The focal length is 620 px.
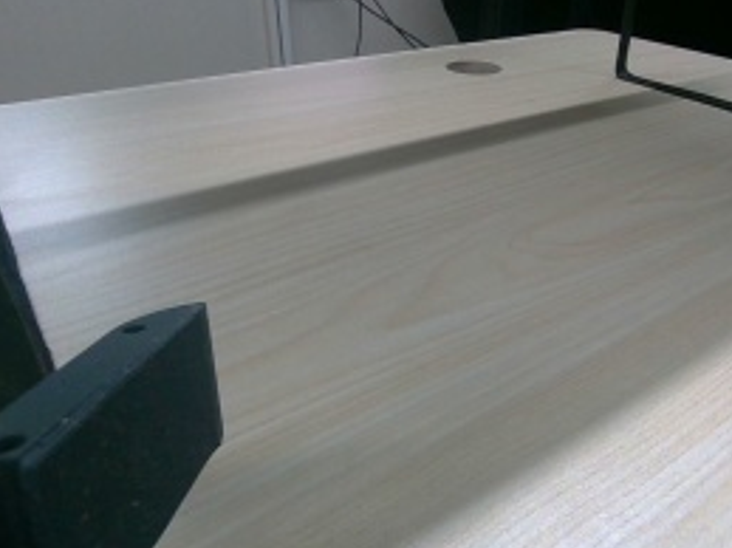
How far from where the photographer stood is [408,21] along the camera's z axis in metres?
1.91

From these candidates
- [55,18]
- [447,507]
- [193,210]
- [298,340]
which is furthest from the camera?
[55,18]

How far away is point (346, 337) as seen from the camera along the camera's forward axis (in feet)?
0.63

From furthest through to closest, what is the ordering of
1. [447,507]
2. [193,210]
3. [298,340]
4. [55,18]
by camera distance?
[55,18], [193,210], [298,340], [447,507]

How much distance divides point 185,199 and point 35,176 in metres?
0.08

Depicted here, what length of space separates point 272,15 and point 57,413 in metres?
1.81

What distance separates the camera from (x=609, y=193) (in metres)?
0.28

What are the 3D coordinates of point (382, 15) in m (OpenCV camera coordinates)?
(0.056, -0.777, 1.859)

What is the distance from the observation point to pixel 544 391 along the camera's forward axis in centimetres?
16.6

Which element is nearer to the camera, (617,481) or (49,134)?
(617,481)

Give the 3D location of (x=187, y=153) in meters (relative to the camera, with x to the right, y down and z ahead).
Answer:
(-0.090, -0.062, 0.332)

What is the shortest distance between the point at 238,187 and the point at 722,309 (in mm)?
211

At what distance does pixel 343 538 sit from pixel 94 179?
23.5 centimetres

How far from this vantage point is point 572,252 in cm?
23.3

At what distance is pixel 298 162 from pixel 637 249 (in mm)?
173

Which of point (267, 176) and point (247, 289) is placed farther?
point (267, 176)

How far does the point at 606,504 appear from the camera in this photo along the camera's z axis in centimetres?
13.2

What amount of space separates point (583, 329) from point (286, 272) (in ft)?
0.35

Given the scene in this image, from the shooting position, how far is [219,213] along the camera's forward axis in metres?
0.27

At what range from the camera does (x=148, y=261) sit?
240 millimetres

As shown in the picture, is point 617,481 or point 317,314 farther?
point 317,314

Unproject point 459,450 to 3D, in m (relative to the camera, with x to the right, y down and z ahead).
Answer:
(0.023, 0.044, 0.150)

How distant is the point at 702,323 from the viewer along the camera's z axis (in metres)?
0.19
